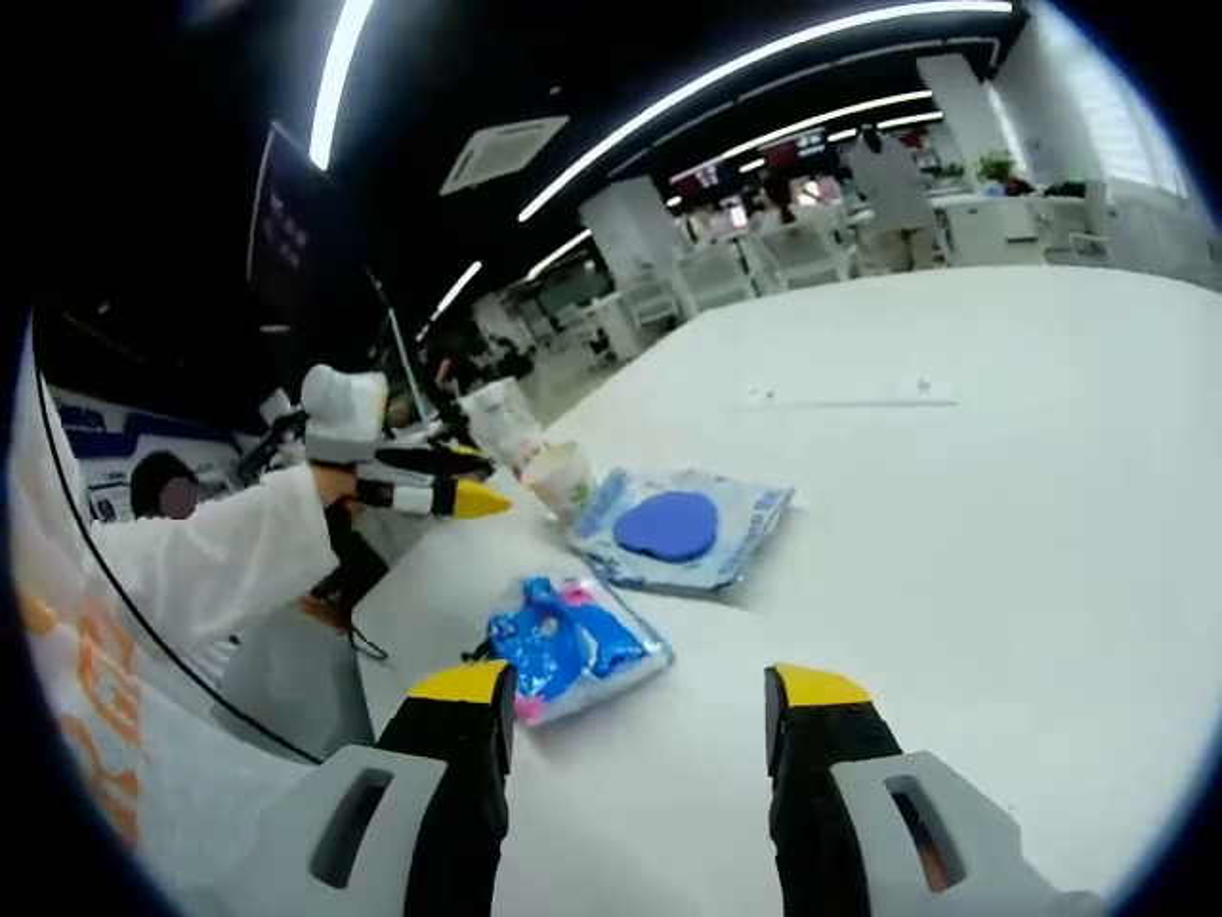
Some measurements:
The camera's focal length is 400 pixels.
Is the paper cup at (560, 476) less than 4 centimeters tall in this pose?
No
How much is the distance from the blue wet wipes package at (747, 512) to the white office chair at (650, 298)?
385.9 centimeters
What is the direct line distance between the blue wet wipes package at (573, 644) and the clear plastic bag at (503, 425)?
26.9 centimeters
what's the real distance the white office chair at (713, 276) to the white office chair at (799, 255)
77.9 centimeters
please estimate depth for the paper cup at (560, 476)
40.0 centimeters
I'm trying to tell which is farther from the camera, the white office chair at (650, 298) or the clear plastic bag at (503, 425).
The white office chair
